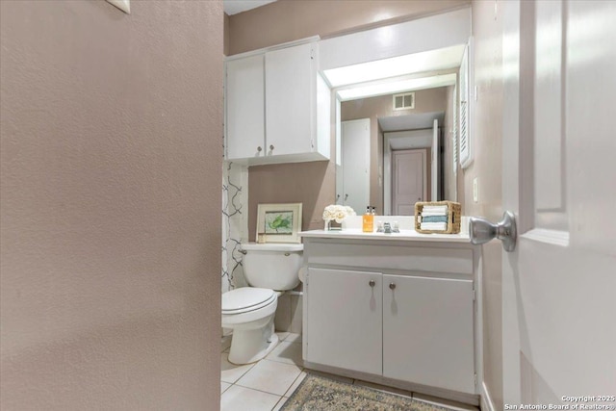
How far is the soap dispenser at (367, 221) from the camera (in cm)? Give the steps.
Opposite edges: (369, 205), (367, 233)
True size ≈ 19.2 cm
Size in pixels = sqrt((369 - 367)^2 + (233 - 205)^2) = 28 px
Focal length ≈ 270 px
Distance from the camera = focal length * true size / size in pixels = 270 * 19.2 / 28 = 185.1 cm
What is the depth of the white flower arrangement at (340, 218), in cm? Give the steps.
Opposite edges: (322, 214), (356, 214)
True size ≈ 23.8 cm
Size in pixels = 356 - 322 = 34 px
Distance from the camera = focal length * true size / size in pixels = 270 * 23.8 / 34 = 189.0 cm
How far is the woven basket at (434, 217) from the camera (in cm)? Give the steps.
Opposite edges: (414, 217), (461, 217)
True size ≈ 27.1 cm
Size in pixels = 461 - 414 = 47 px
Distance from the camera = focal length * true size / size in pixels = 270 * 27.1 / 47 = 155.7 cm
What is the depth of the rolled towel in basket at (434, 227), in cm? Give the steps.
Opposite edges: (420, 226), (446, 226)
True size ≈ 15.7 cm
Size in pixels = 446 - 420 = 26 px
Distance from the camera = focal length * true size / size in pixels = 270 * 15.7 / 26 = 163.0 cm
